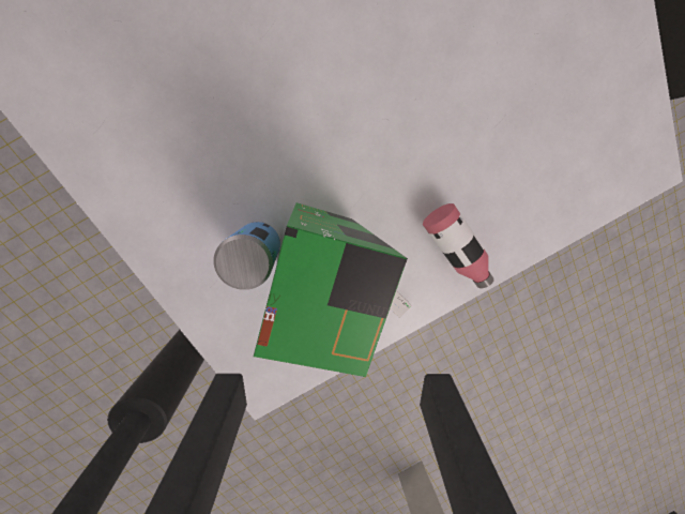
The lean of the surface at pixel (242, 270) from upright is 90 degrees.
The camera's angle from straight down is 16 degrees.
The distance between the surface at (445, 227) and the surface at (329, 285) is 10.8 inches.
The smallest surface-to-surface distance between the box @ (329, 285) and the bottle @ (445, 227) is 4.3 inches.
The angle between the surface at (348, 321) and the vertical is 90 degrees.
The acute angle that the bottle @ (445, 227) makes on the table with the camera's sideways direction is 51 degrees.
